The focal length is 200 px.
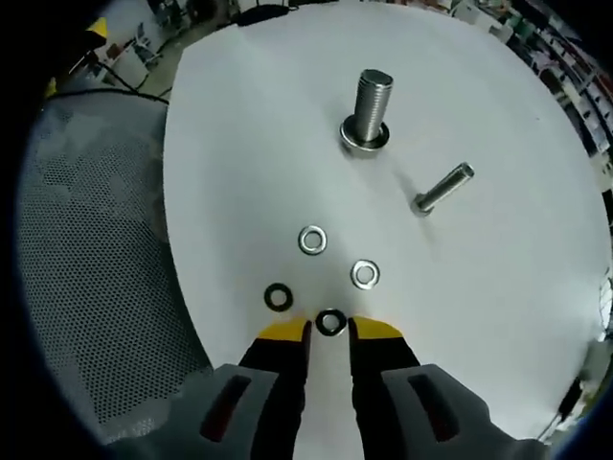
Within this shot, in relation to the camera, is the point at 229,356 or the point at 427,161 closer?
the point at 229,356

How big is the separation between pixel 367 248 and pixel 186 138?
0.202m

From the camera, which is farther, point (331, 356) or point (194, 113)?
point (194, 113)

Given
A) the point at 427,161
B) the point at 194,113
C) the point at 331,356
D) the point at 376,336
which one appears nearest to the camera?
the point at 376,336

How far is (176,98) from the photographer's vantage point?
17.9 centimetres

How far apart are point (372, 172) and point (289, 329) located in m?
0.118

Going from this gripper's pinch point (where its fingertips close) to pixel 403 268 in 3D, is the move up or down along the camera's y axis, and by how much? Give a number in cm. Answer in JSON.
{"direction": "up", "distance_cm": 2.9}

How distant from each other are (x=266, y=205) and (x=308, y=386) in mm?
134

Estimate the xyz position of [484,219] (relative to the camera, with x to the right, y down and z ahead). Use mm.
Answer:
(139, -9, 134)

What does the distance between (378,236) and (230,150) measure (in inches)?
5.43

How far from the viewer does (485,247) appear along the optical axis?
0.423 ft

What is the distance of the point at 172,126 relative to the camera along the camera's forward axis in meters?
0.165

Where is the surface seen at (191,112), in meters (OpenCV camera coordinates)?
(-0.151, -0.135, 0.168)

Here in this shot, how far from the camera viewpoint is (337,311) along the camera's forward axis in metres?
0.124

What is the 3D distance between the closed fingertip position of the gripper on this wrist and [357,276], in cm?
2.8

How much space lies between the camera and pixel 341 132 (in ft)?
0.437

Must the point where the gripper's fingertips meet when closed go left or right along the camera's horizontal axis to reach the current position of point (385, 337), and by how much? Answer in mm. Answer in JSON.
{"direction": "right", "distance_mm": 17}

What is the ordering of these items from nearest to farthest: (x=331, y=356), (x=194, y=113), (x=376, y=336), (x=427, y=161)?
(x=376, y=336), (x=331, y=356), (x=427, y=161), (x=194, y=113)

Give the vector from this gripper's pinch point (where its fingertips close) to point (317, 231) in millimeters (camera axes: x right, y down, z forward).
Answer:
(-15, -55, 7)

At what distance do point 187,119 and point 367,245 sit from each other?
0.752ft

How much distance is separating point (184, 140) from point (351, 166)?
17.1cm

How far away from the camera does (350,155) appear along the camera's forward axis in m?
0.146

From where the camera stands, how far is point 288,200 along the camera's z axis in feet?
0.459

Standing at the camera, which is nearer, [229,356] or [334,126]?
[229,356]

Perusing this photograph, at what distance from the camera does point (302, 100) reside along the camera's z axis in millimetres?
161

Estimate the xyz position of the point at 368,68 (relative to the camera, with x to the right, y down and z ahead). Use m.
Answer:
(0.052, -0.184, 0.173)

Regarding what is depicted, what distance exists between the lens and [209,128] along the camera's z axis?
0.522ft
